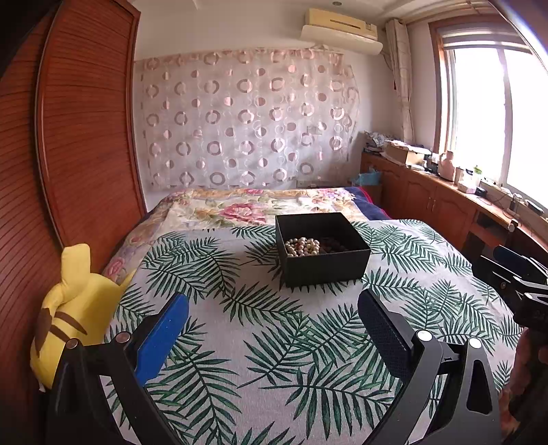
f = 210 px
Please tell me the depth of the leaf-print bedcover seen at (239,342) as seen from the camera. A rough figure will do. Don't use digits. nine inches
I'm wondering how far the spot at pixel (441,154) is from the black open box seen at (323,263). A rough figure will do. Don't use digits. seventy-four inches
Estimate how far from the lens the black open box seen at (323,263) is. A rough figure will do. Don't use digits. eleven inches
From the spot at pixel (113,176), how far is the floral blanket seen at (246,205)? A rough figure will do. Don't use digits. thirty-three inches
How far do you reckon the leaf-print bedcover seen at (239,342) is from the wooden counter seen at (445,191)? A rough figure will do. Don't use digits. sixty-two inches
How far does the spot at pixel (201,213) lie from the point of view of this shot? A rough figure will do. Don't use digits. forty-seven inches
